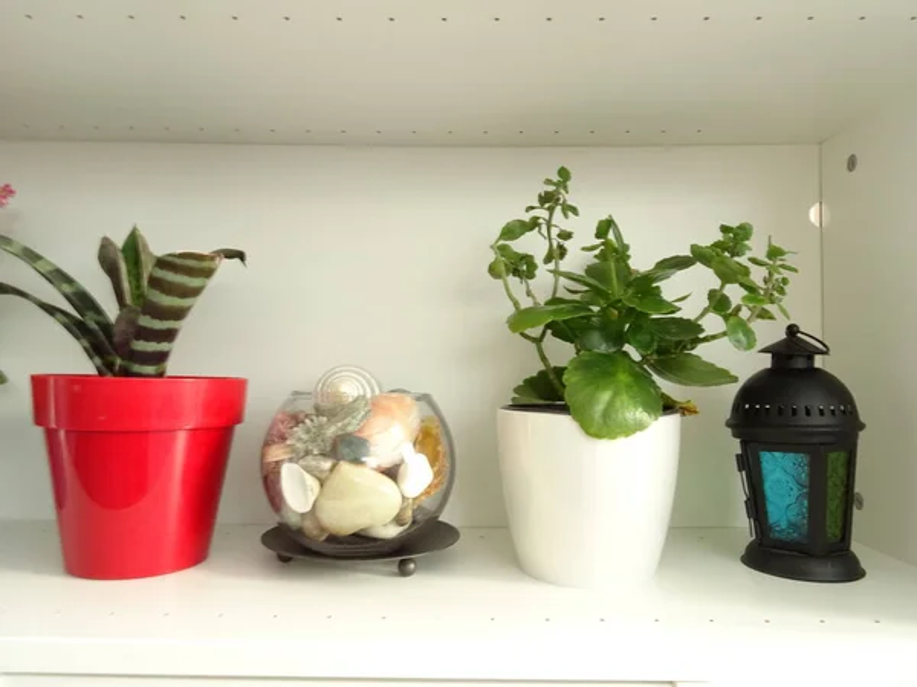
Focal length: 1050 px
(1) Tell me the distance from the viewpoint to the round glass bowl at (358, 469). Answer in a sentence.
Solution: The round glass bowl at (358, 469) appears at a camera distance of 723 millimetres.
(2) the depth at the black metal lantern at (800, 464)? Answer in a sentence.
Solution: As far as I can tell, the black metal lantern at (800, 464) is 766 millimetres from the camera.
(3) Please report the distance between the lens and the white ceramic pot at (587, 498). Answer in a sentence.
Solution: The distance from the camera to the white ceramic pot at (587, 498) is 730 millimetres.
(4) How far is the red plastic pot at (136, 467) from me, looking through this camera? Answer in a sentence.
Solution: The red plastic pot at (136, 467) appears at a camera distance of 750 millimetres.
